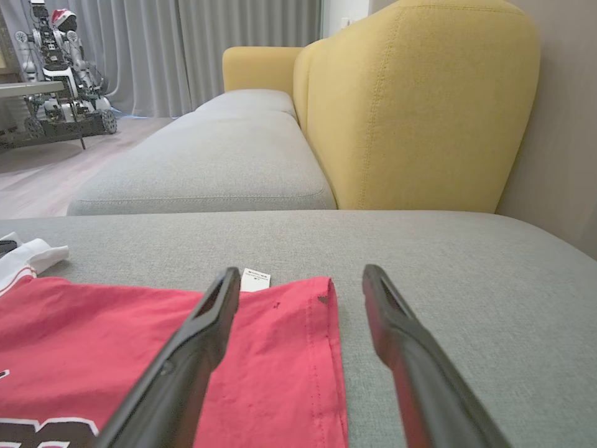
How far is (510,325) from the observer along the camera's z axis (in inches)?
9.68

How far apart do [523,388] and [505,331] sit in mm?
52

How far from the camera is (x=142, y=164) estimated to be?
68.9cm

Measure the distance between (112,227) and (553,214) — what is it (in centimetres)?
66.6

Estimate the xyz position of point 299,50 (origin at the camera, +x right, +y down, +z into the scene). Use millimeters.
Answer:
(7, -1399, 2588)

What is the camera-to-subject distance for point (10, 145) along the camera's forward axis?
214.2 cm

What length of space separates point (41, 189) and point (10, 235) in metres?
1.507

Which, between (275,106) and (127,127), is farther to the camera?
(127,127)

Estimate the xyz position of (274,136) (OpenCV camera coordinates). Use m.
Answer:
(-0.073, -0.264, 0.961)

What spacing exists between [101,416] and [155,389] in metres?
0.143

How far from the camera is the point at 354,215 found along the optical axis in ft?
1.465

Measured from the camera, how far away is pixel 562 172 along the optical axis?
48.7 cm

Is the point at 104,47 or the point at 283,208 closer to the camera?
the point at 283,208

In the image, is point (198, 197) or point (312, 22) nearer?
point (198, 197)

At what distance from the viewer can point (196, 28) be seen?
10.464 ft

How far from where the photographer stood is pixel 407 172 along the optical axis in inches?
21.98

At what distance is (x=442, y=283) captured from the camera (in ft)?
0.958

